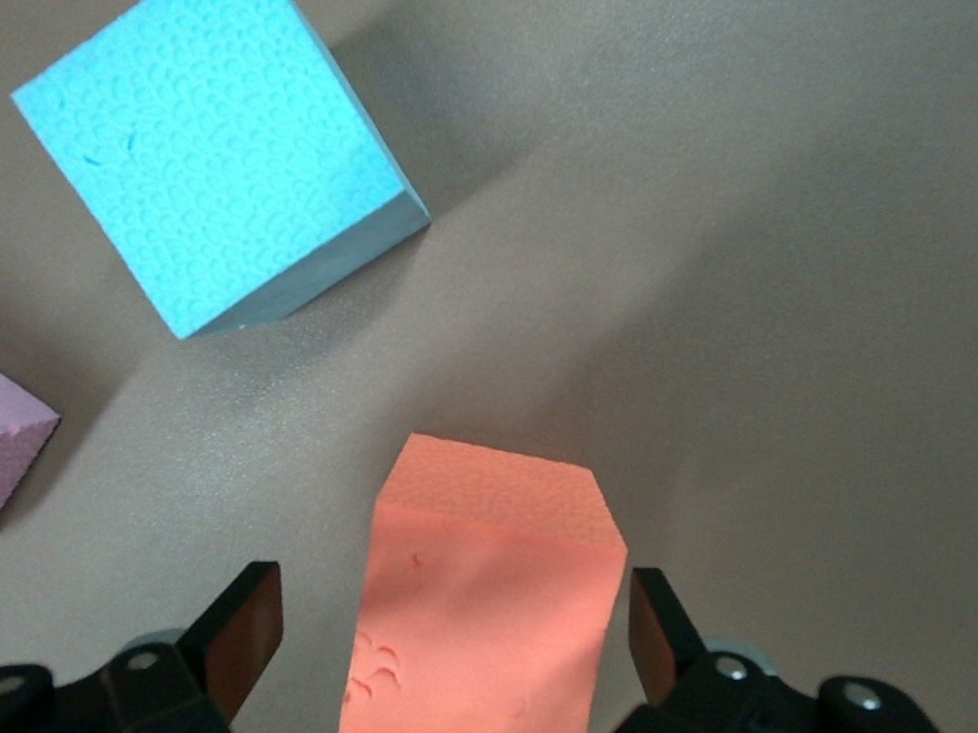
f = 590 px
please estimate depth for the pebbled blue foam cube
In millimeters, please. Reply in plain English.
The z-distance from the camera to the pebbled blue foam cube is 119 millimeters.
Is the pebbled blue foam cube located on the left relative to the gripper in this image? (yes/no)
Yes.
quick check: the pink block at (28, 420) left or right of the tool tip
Reply in plain English.
Measured against the claw, the pink block at (28, 420) lies left.
From the wrist camera, does the orange block at (497, 558) show up left or right of the gripper? Reply in plain English.
Compared with the jaws, the orange block at (497, 558) is off to the right.
How far vertically does the pink block at (28, 420) sit from the gripper's forward line, in the gripper's own frame? In millimeters, please. Reply in plain English.
The gripper's vertical error to the pink block at (28, 420), expressed in its own frame, is 46 millimeters up.
Tell me how much farther the gripper must advance to line up with the pink block at (28, 420). In millimeters, please. Reply in plain English.
The remaining forward travel before the fingers are even with the pink block at (28, 420) is 19 millimeters.
Using the camera on my hand, how far up or down is the orange block at (497, 558) from where I point? In millimeters, please. Reply in plain English.
The TCP, moving up or down in the tool frame to center on the orange block at (497, 558), needs to go 23 millimeters up.
